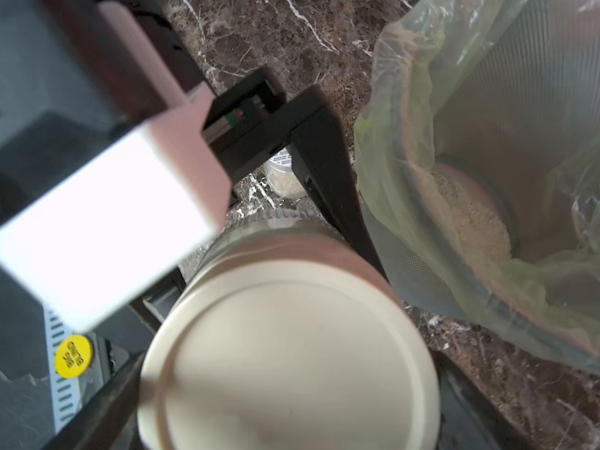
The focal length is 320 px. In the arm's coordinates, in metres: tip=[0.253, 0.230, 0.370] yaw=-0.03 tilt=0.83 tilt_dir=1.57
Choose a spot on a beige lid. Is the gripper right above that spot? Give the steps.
Beige lid: pixel (285, 366)
Spot straight below the gripper: (285, 366)
Error right in the picture: about 0.001 m
Error up in the picture: about 0.002 m
Picture right, in the arm's axes = (cos(yaw), sin(yaw)) = (cos(-0.03), sin(-0.03)) = (1.000, -0.030)
Picture up, in the arm's axes = (-sin(yaw), cos(yaw)) = (0.030, 1.000)
Move = error right * picture right + error up * picture up = 0.001 * (1.000, -0.030) + 0.002 * (0.030, 1.000) = (0.001, 0.002) m
Target = tip + move = (0.253, 0.230) + (0.001, 0.002) = (0.254, 0.232) m
Distance to move = sqrt(0.001^2 + 0.002^2) = 0.002 m
Lined up (within 0.02 m)? 0.002 < 0.02, so yes
